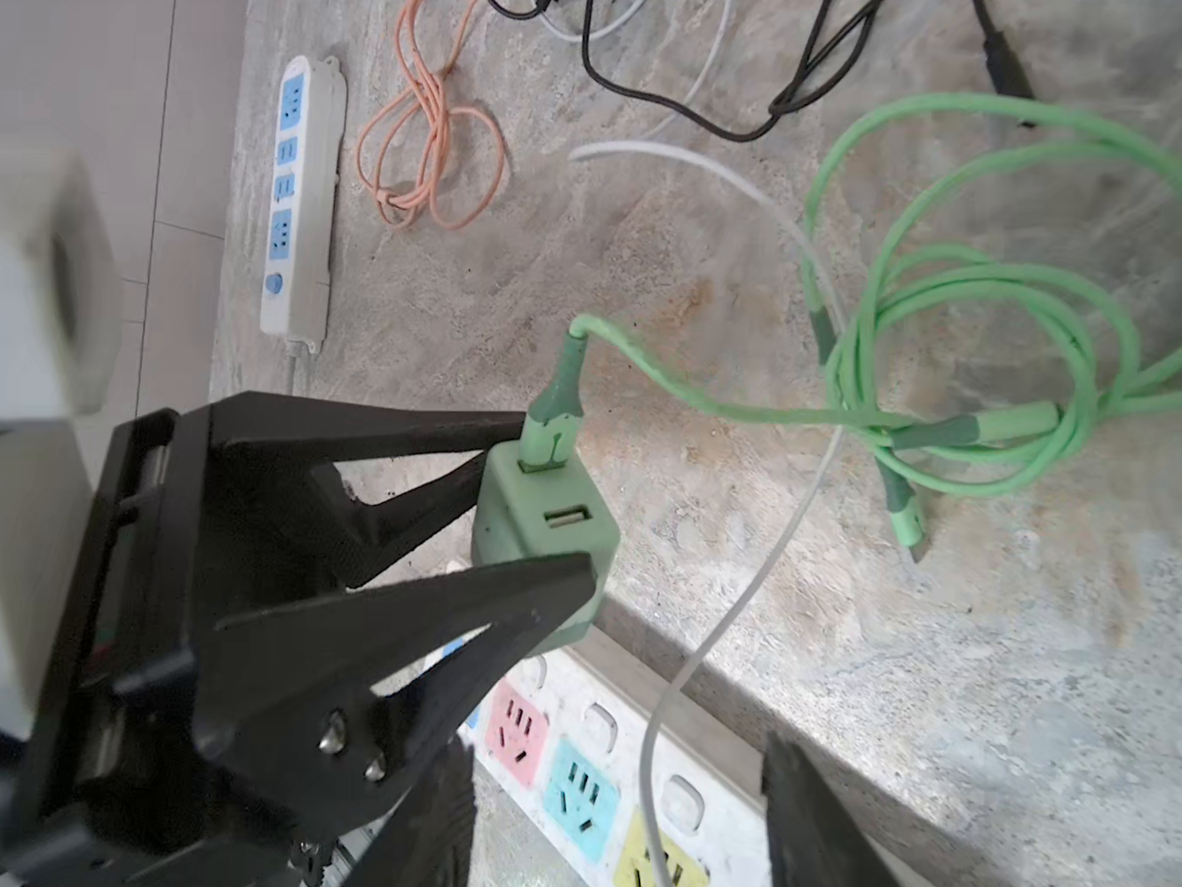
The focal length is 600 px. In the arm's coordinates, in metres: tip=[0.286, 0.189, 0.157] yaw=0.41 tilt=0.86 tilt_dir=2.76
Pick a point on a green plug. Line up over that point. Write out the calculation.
Green plug: at (555, 411)
Where the gripper would land: (873, 626)
Offset right in the picture: about -0.041 m
Offset up in the picture: about 0.061 m
Picture right, in the arm's axes = (cos(yaw), sin(yaw)) = (cos(0.41), sin(0.41)) = (0.917, 0.399)
Picture up, in the arm's axes = (-sin(yaw), cos(yaw)) = (-0.399, 0.917)
Move = offset right * picture right + offset up * picture up = -0.041 * (0.917, 0.399) + 0.061 * (-0.399, 0.917) = (-0.062, 0.040) m
New position = tip + move = (0.286, 0.189) + (-0.062, 0.040) = (0.224, 0.229) m
Distance to move = sqrt((-0.062)^2 + 0.040^2) = 0.074 m
Lined up already (within 0.02 m)? 0.074 >= 0.02, so no
